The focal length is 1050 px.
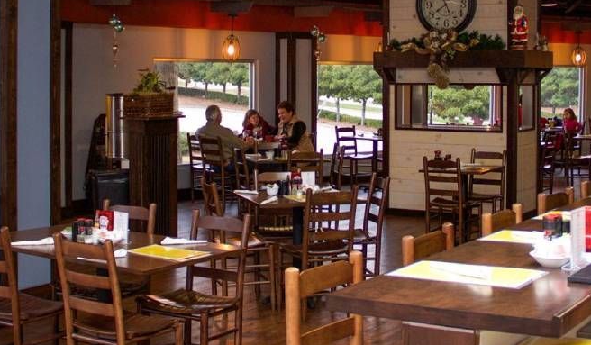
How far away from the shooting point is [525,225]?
4417 mm

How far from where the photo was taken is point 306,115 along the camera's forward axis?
16209 mm

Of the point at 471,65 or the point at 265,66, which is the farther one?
the point at 265,66

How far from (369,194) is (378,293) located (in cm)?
482

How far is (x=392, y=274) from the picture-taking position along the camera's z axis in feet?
10.9

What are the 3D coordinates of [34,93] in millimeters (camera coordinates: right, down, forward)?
(-1835, -559, 7468)

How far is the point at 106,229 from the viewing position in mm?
5570

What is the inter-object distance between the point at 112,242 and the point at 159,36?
933 cm

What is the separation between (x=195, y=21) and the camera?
1437 cm

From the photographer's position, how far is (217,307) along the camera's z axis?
17.6 ft

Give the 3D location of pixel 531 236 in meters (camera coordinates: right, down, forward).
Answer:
(0.92, 0.25, 4.08)

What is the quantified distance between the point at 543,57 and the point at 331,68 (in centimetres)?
641

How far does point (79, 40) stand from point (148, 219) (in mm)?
7309

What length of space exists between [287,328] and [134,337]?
64.7 inches

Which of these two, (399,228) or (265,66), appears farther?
(265,66)

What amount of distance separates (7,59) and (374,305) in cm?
496

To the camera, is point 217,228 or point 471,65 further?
point 471,65

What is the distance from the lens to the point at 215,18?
48.1 ft

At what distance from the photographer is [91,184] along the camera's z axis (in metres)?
11.2

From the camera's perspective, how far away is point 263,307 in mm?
7329

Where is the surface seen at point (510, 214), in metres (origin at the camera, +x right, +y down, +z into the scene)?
(0.97, 0.19, 4.71)

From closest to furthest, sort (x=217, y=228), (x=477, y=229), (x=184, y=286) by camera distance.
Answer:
(x=217, y=228) < (x=184, y=286) < (x=477, y=229)

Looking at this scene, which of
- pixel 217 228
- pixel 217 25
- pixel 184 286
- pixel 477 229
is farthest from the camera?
pixel 217 25
